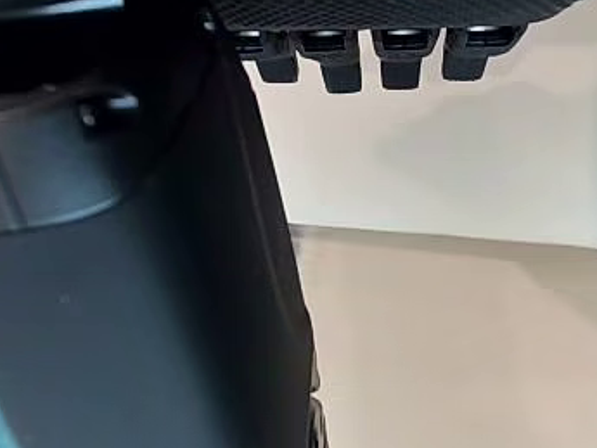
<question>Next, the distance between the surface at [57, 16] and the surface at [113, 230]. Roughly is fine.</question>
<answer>21 millimetres</answer>
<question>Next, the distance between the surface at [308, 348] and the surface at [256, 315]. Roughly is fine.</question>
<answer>21 millimetres</answer>
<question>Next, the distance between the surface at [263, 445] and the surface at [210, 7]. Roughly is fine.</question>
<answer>53 millimetres</answer>
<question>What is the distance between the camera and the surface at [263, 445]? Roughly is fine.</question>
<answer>65 millimetres</answer>
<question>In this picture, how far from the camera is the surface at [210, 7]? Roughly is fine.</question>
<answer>62 millimetres</answer>
